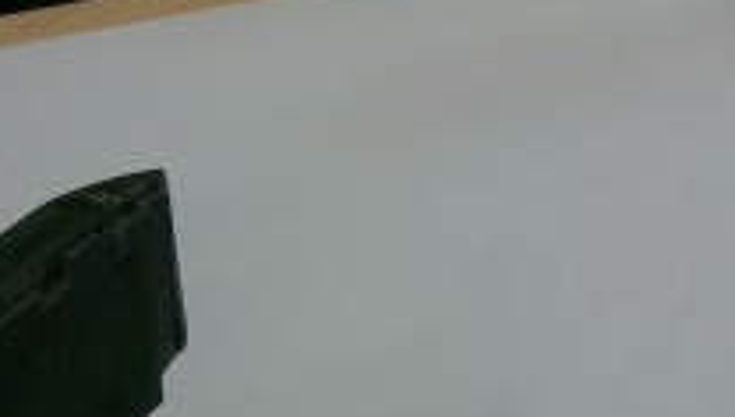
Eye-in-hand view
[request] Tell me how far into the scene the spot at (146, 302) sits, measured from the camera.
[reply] 8.6cm from the camera.
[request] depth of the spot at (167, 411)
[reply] The spot at (167, 411) sits about 21.4cm away.
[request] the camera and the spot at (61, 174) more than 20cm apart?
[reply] Yes
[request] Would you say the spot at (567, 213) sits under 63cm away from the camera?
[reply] Yes
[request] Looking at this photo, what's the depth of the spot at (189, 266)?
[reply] 25.8cm.
